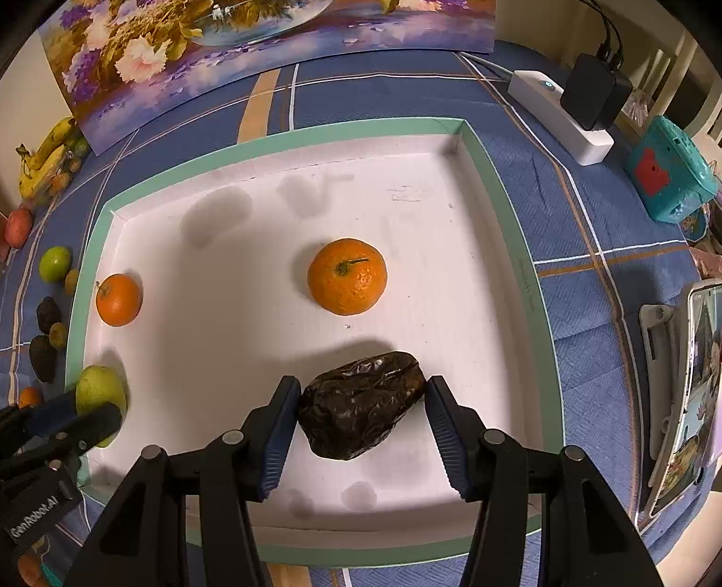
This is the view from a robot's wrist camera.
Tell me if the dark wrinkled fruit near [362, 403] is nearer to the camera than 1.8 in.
no
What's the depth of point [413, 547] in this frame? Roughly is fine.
About 3 in.
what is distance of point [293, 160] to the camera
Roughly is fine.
It's about 7 in away.
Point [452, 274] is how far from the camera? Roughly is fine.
6 in or so.
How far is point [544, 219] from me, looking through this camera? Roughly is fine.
Approximately 6 in.
